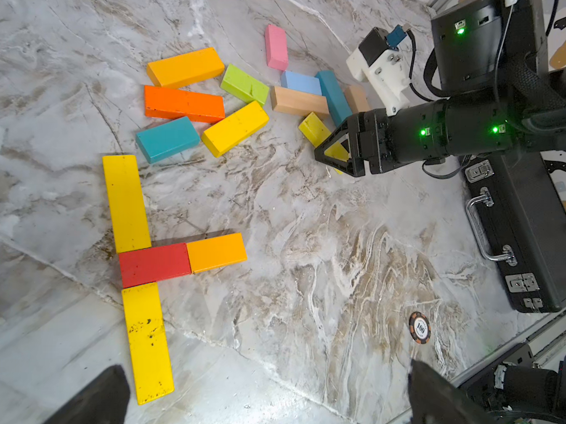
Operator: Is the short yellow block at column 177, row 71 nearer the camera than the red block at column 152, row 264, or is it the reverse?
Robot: The red block.
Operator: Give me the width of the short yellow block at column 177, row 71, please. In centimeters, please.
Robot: Approx. 3.6 centimeters.
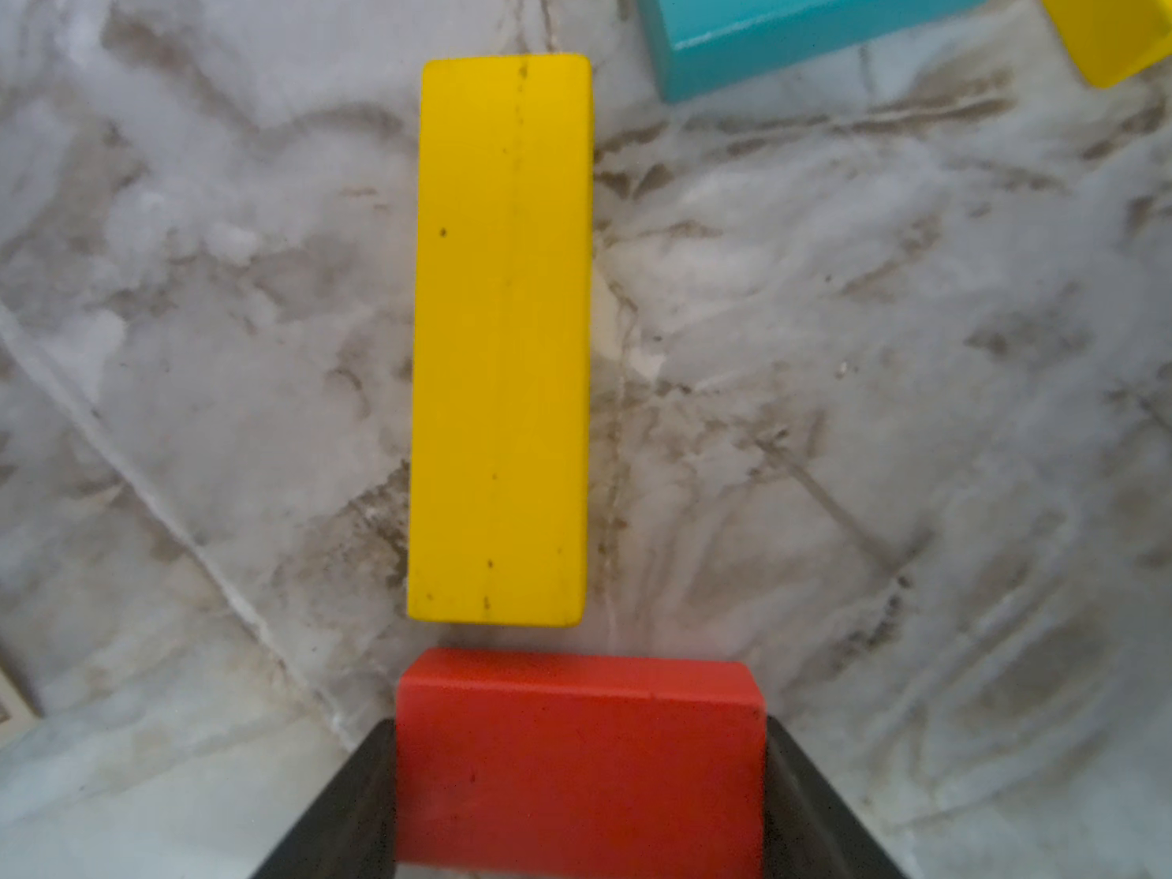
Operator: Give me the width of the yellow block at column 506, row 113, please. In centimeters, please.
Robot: Approx. 3.0 centimeters.
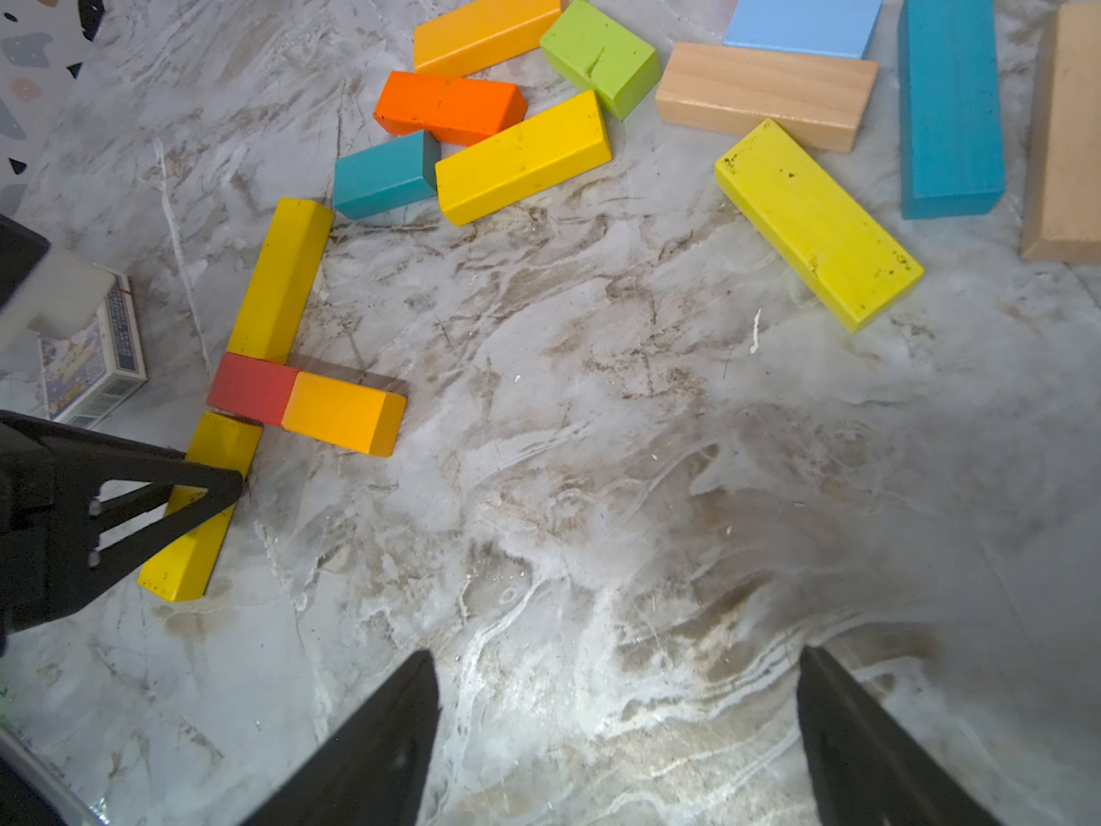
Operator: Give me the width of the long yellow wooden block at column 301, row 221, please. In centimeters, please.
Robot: Approx. 3.2 centimeters.
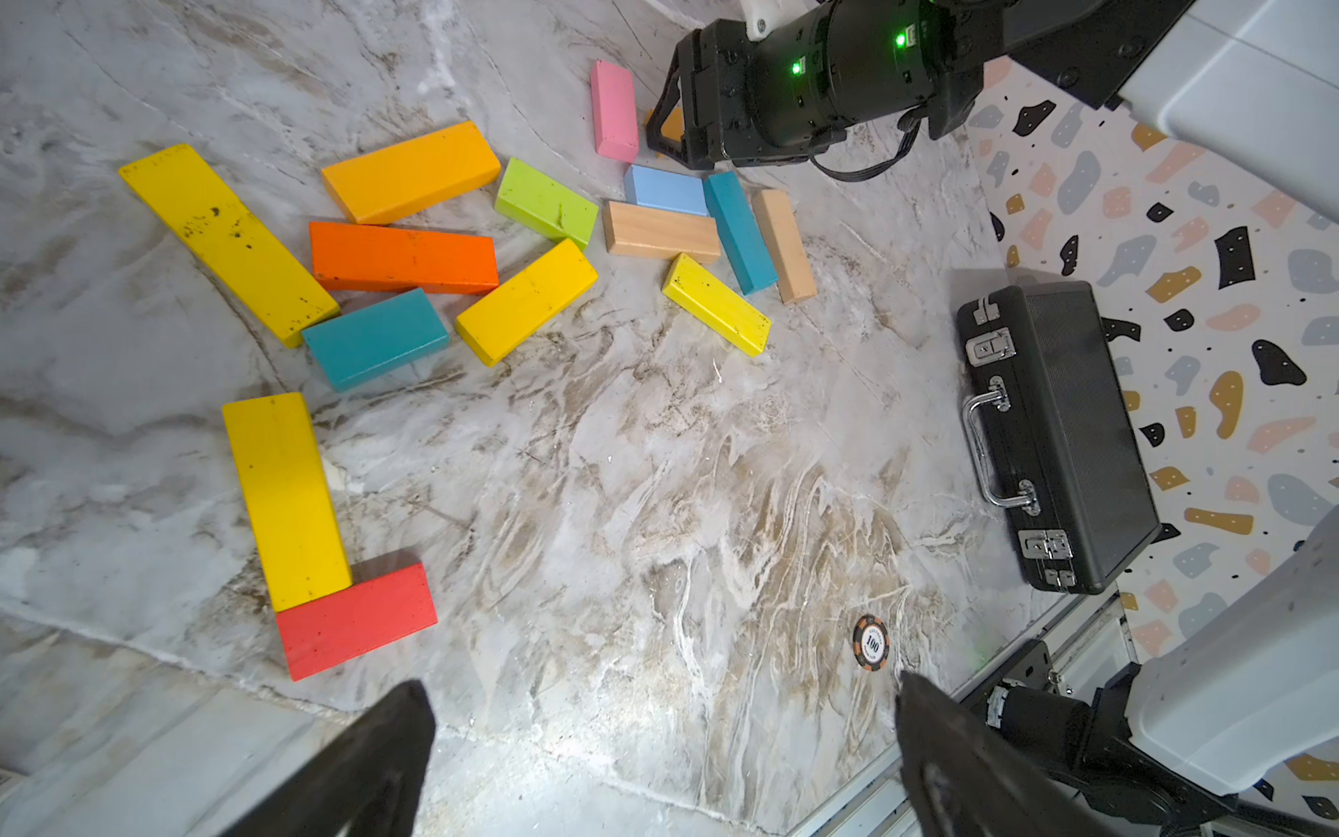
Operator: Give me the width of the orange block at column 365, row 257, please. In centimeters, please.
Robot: Approx. 3.2 centimeters.
